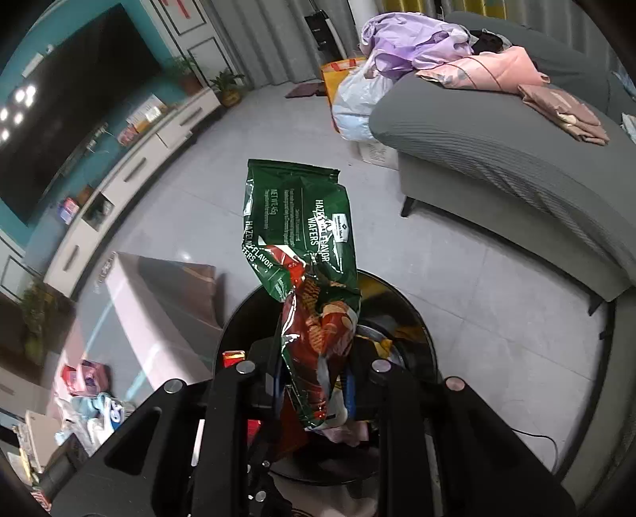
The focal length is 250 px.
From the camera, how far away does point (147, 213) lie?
1368mm

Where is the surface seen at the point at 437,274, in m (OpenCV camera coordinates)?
(0.350, 0.045, 0.640)

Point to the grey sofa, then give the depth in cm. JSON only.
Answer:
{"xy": [496, 158], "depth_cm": 32.8}

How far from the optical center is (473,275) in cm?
60.3

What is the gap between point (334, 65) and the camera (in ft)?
3.007

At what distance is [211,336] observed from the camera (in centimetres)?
51.1

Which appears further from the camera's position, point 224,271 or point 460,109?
point 224,271

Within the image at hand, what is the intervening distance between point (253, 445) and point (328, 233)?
0.452 feet

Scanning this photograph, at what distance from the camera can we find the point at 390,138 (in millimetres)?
468

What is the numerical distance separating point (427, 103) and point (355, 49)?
1354 mm

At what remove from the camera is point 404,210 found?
74.6 centimetres

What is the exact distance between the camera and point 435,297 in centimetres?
61.1

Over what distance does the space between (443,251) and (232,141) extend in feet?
4.788

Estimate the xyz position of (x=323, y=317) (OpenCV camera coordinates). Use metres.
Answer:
(0.003, 0.022, 0.093)

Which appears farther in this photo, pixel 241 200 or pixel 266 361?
pixel 241 200

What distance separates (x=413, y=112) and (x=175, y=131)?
5.963 feet

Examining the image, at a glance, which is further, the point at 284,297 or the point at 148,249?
the point at 148,249

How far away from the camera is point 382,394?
0.226ft

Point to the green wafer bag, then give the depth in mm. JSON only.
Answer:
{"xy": [306, 254], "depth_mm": 112}
